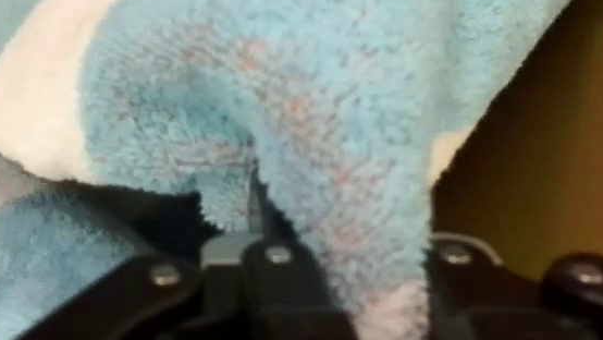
<question>Find the distance between the spot at pixel x=385, y=276 and the camera.
A. 27.8 centimeters
B. 13.7 centimeters
C. 56.6 centimeters</question>
<answer>B</answer>
<question>How far into the scene is the spot at pixel x=291, y=64, counting from the camera?
A. 13.9 centimeters
B. 30.2 centimeters
C. 6.4 centimeters</question>
<answer>A</answer>
<question>How far from the camera would you say the spot at pixel x=261, y=61 is?
A. 7.4 centimeters
B. 2.1 centimeters
C. 14.0 centimeters
D. 4.0 centimeters</question>
<answer>C</answer>
<question>Let me know the depth of the spot at pixel x=418, y=219.
A. 19.6 centimeters
B. 13.9 centimeters</question>
<answer>B</answer>
<question>In this picture, how far from the camera is the spot at pixel x=397, y=120?
A. 23.6 centimeters
B. 13.9 centimeters</question>
<answer>B</answer>
<question>Depth reading at the spot at pixel x=340, y=39?
A. 27.4 centimeters
B. 54.3 centimeters
C. 7.0 centimeters
D. 13.8 centimeters</question>
<answer>D</answer>
<question>please estimate depth for the spot at pixel x=414, y=110
A. 25.4 centimeters
B. 7.7 centimeters
C. 14.0 centimeters</question>
<answer>C</answer>
